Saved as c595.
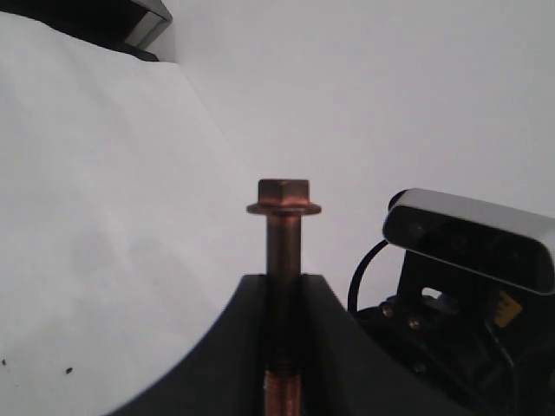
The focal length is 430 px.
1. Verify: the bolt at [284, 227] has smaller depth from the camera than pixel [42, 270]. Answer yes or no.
yes
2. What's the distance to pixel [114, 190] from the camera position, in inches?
16.9 inches
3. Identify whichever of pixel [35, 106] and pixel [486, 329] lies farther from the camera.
pixel [35, 106]
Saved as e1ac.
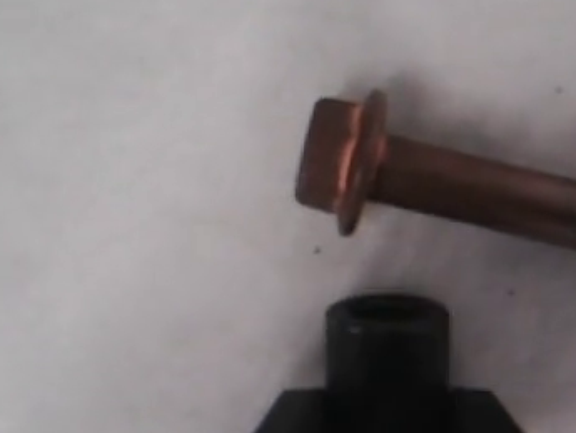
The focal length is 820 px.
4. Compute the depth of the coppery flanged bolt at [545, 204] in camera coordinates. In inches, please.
4.3 inches
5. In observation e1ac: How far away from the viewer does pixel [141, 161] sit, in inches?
5.0 inches
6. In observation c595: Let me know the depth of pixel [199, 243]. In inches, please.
19.4 inches
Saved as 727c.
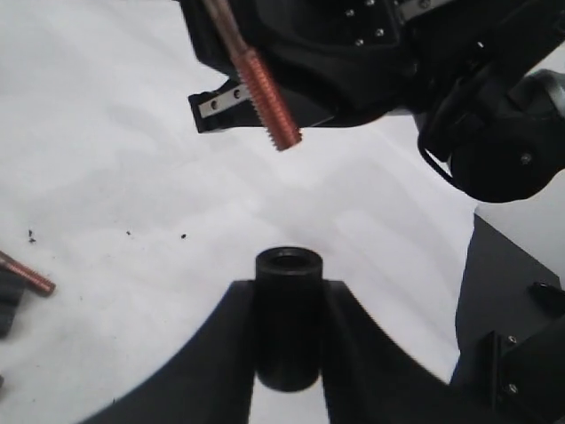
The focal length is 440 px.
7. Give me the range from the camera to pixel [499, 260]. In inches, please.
23.7 inches
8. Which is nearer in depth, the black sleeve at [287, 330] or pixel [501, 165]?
the black sleeve at [287, 330]
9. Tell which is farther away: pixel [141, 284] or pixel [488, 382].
pixel [488, 382]
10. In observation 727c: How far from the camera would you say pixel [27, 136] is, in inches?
13.2 inches
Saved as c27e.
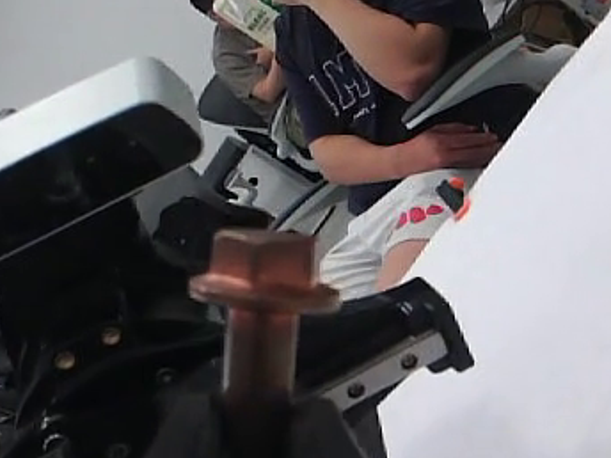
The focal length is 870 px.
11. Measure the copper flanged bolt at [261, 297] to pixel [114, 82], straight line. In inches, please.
3.3 inches
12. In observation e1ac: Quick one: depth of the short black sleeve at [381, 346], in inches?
4.1 inches
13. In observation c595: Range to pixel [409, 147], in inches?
25.5 inches
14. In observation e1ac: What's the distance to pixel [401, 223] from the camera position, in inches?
4.9 inches
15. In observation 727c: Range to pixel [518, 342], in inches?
18.7 inches
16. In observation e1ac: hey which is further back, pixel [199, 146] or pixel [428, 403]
pixel [199, 146]
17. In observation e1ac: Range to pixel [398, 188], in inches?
4.3 inches
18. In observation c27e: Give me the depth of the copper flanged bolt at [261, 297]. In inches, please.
4.0 inches
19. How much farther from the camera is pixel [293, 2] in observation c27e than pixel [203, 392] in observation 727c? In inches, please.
52.7 inches
